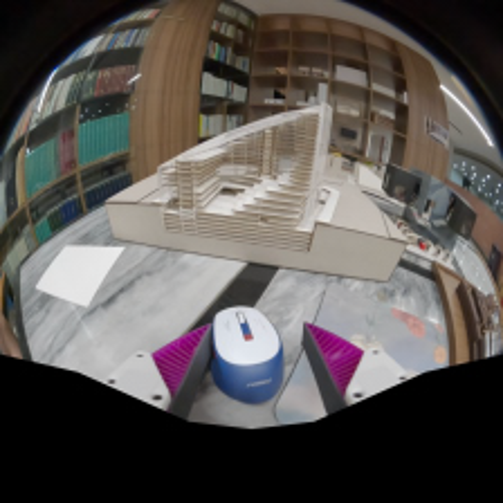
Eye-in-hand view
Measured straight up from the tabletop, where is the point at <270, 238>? 1.9 in
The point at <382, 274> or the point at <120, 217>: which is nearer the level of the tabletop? the point at <382, 274>
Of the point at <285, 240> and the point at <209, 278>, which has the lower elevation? the point at <209, 278>
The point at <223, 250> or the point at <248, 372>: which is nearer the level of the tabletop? the point at <223, 250>
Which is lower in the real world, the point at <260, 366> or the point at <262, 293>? the point at <262, 293>
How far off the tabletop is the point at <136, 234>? 0.8 in
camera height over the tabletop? 7.8 in
